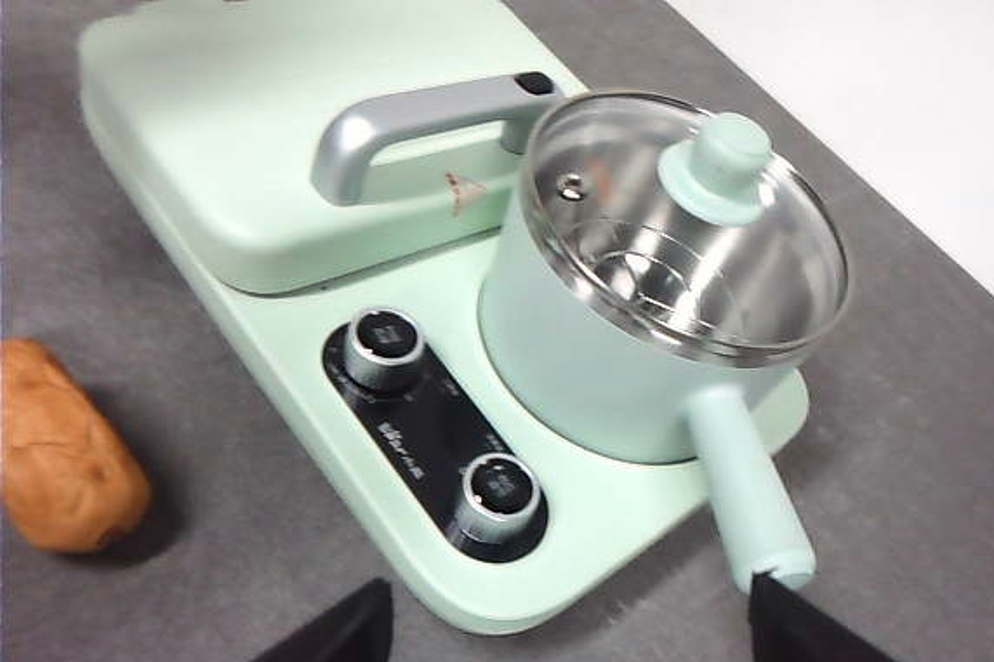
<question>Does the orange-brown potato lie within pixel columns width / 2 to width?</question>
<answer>No.</answer>
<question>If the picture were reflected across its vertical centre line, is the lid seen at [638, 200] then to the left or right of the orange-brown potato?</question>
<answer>Left.</answer>
